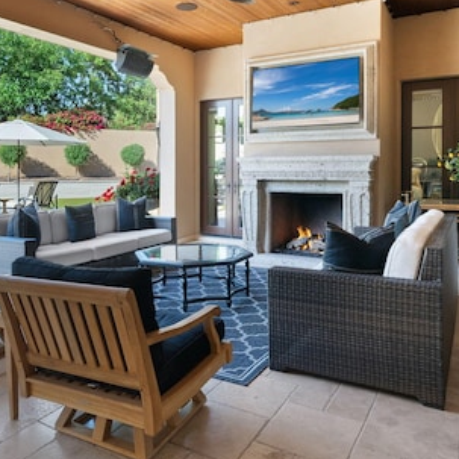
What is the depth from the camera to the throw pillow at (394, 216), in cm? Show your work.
Edges: (409, 203), (390, 228)
True size across the line of sight ≈ 24.2 cm
Size in pixels = √((409 - 390)² + (228 - 203)²) = 31 px
Focal length ≈ 460 px
Distance from the camera = focal length · true size / size in pixels = 460 · 24.2 / 31 = 359.1 cm
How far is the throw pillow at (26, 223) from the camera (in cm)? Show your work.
Edges: (30, 204), (30, 239)
True size across the line of sight ≈ 30.6 cm
Size in pixels = 239 - 204 = 35 px
Distance from the camera = focal length · true size / size in pixels = 460 · 30.6 / 35 = 402.2 cm
